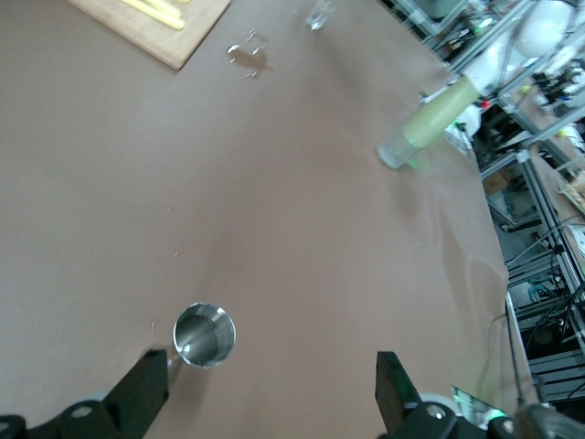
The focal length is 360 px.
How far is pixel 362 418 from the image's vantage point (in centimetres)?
44.0

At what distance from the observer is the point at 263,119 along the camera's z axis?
0.632 meters

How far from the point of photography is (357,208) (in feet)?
2.168

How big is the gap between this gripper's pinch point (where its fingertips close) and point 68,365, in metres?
0.233

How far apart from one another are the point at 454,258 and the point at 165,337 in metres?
0.649

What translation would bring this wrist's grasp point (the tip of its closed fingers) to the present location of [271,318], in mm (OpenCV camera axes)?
(-20, 55, 271)

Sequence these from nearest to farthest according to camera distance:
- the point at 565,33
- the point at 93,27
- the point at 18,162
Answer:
the point at 18,162 < the point at 93,27 < the point at 565,33

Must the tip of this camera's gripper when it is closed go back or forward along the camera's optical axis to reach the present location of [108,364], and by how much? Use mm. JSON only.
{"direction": "forward", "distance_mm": 150}

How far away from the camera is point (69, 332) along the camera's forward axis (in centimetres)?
30.9

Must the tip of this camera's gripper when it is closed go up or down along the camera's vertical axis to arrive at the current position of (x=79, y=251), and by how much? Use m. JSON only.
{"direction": "up", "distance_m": 0.035}

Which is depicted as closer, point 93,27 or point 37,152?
point 37,152

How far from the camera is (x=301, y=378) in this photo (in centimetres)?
41.9

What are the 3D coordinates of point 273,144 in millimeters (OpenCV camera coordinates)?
(-37, -137, 612)

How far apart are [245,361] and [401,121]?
842 millimetres

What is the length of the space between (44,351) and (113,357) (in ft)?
0.177

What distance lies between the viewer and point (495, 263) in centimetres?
89.4

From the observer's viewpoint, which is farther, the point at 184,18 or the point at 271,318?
the point at 184,18

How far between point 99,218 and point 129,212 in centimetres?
3.2

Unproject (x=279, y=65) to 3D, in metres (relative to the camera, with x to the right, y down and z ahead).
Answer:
(-0.035, -0.340, 0.760)

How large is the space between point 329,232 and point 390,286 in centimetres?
14.3

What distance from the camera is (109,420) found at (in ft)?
0.329

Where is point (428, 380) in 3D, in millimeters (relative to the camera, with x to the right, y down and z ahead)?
(204, 241, 541)

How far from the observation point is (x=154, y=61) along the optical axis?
0.541 meters

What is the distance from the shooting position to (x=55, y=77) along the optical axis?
1.404 feet

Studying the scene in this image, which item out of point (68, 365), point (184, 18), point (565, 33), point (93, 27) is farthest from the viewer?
point (565, 33)

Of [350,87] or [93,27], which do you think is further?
[350,87]

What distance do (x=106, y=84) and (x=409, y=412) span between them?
20.46 inches
